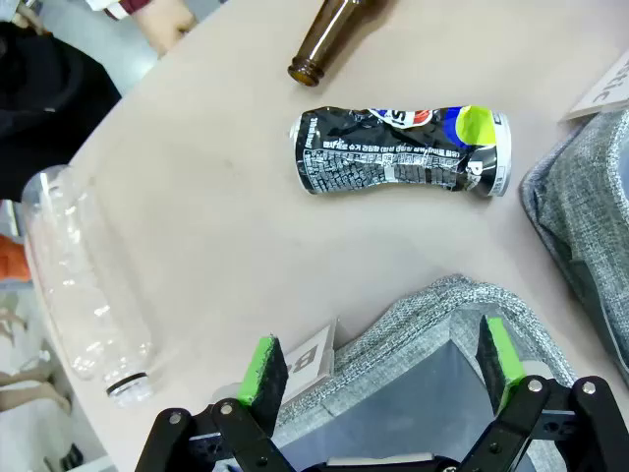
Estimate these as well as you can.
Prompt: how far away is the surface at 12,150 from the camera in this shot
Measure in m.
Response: 0.438

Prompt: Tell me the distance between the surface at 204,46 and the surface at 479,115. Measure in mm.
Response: 265

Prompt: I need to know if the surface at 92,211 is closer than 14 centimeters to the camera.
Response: no

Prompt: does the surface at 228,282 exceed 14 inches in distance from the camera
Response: no

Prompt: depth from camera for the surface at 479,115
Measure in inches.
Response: 7.4

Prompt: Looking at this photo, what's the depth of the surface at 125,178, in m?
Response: 0.316

